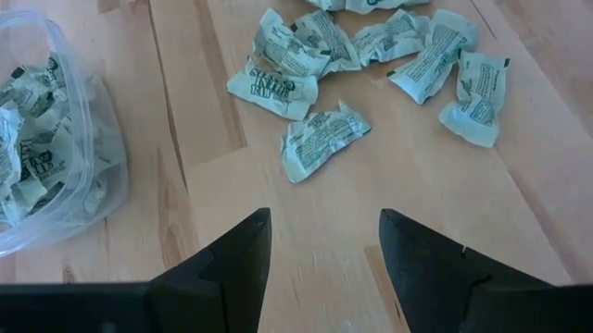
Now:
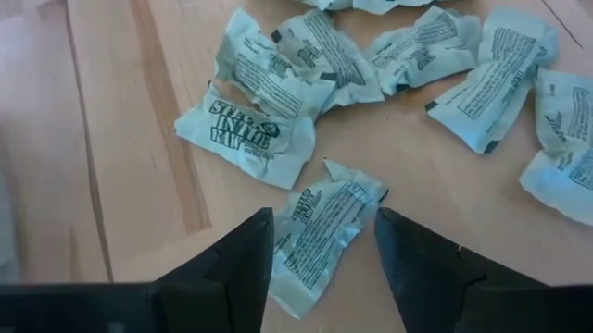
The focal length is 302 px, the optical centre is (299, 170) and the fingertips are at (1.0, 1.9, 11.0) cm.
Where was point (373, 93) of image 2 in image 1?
[355, 65]
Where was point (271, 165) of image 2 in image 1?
[290, 106]
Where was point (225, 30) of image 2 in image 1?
[260, 22]
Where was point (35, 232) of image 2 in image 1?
[135, 149]
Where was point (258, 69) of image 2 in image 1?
[280, 49]
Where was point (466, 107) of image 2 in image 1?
[411, 74]
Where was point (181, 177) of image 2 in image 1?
[229, 117]
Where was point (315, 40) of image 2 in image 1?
[319, 30]
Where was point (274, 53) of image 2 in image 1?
[292, 38]
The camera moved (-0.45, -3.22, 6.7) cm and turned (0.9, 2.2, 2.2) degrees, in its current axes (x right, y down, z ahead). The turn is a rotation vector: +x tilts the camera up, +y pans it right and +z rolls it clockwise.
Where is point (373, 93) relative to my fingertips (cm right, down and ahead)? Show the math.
Same point in image 1: (355, 65)
Lens distortion: small
Without the rotation = (355, 65) rotated by (-0.9, -2.2, -2.2) degrees = (339, 69)
Disparity in x = 339 - 373 = -34 px
Pixels from centre = 339 - 299 = 40 px
Depth = (focal length * move right - pixels from centre * move ahead) / disparity = (302 * (-0.45) - 40 * 6.7) / (-34) = (-135.9 - 268) / (-34) = -403.9 / (-34) = 11.9 cm
Right of the camera = (x - centre x) * depth / focal length = (373 - 299) * 11.9 / 302 = 2.9 cm
Down from the camera = (y - centre y) * depth / focal length = (93 - 170) * 11.9 / 302 = -3.0 cm
From the fingertips = (right, down, depth) - fingertips = (2.9, -3.0, 11.9) - (1.0, 1.9, 11.0) = (1.9, -4.9, 0.9) cm
Between the fingers? no
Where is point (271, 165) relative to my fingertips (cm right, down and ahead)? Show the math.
Same point in image 1: (290, 106)
Lens distortion: small
Without the rotation = (290, 106) rotated by (-0.9, -2.2, -2.2) degrees = (276, 111)
Disparity in y = 111 - 165 = -54 px
Pixels from centre = 111 - 170 = -59 px
Depth = (focal length * move down - pixels from centre * move ahead) / disparity = (302 * (-3.22) - (-59) * 6.7) / (-54) = (-972.44 - (-395.3)) / (-54) = -577.14 / (-54) = 10.7 cm
Right of the camera = (x - centre x) * depth / focal length = (271 - 299) * 10.7 / 302 = -1.0 cm
Down from the camera = (y - centre y) * depth / focal length = (165 - 170) * 10.7 / 302 = -0.2 cm
From the fingertips = (right, down, depth) - fingertips = (-1.0, -0.2, 10.7) - (1.0, 1.9, 11.0) = (-2.0, -2.1, -0.3) cm
Between the fingers? no
